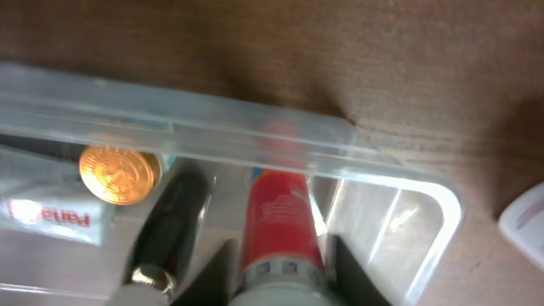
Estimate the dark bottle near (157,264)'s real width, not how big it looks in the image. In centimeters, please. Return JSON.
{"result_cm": 2.9}

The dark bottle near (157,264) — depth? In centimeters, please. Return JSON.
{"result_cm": 13.8}

